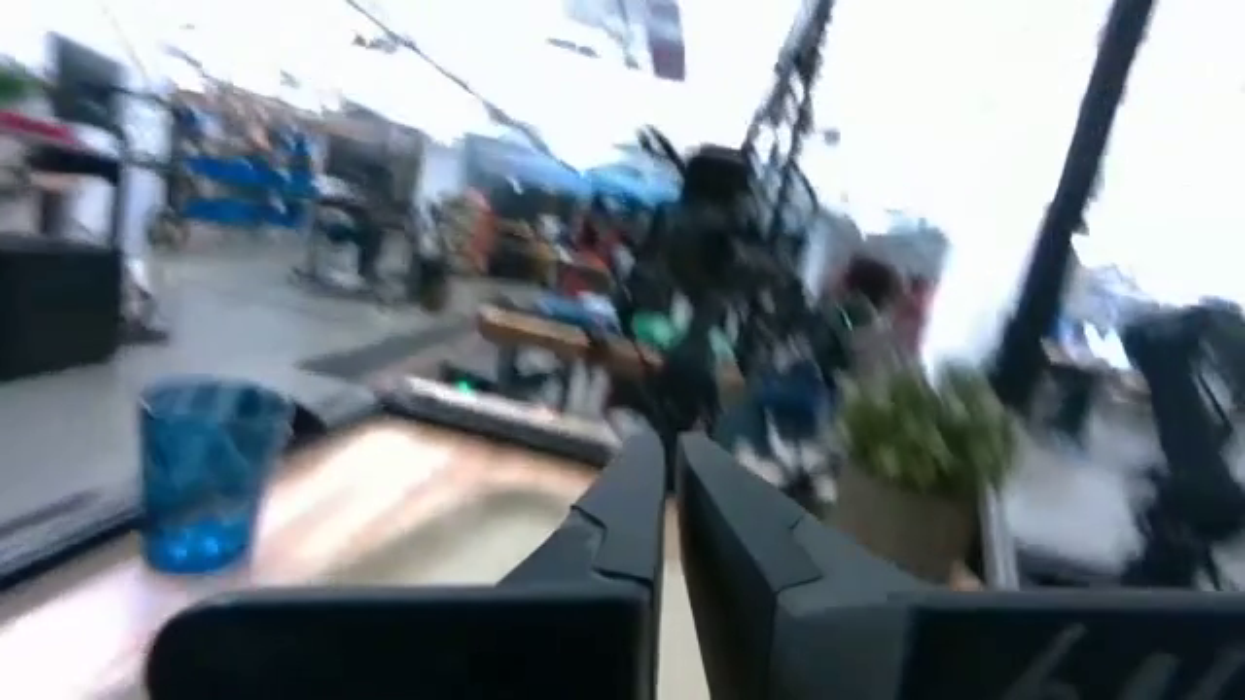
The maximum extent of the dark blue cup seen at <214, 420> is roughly 12.8 cm.
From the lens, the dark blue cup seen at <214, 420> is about 39.1 cm away.
